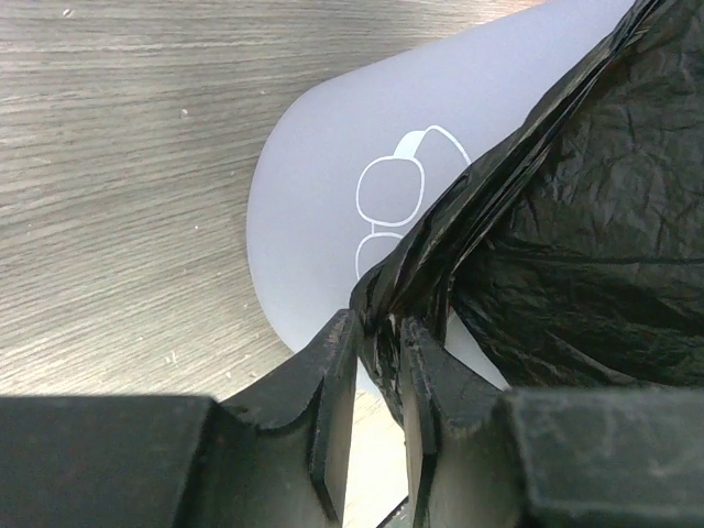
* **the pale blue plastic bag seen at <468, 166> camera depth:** pale blue plastic bag not found
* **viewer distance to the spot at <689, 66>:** 9.4 cm
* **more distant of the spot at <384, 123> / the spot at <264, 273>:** the spot at <264, 273>
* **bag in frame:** yes
